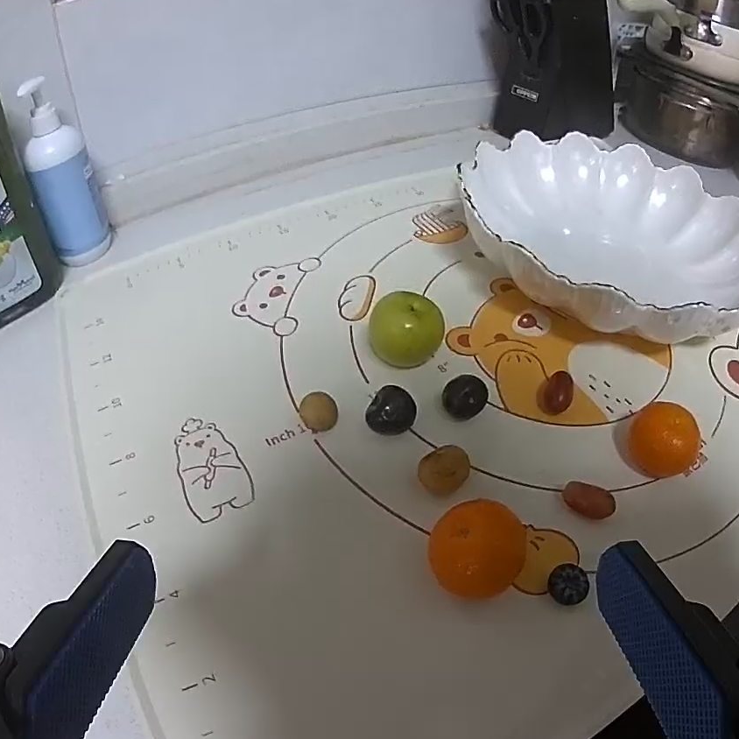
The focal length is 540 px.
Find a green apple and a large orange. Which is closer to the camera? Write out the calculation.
Green apple: pixel (408, 324), depth ≈ 32.9 cm
Large orange: pixel (476, 549), depth ≈ 23.2 cm
Comparison: 23.2 < 32.9
Answer: large orange
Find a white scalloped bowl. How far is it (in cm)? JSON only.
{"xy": [617, 241], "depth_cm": 46.1}
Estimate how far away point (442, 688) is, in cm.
22.2
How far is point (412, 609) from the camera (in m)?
0.250
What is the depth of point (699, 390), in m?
0.342
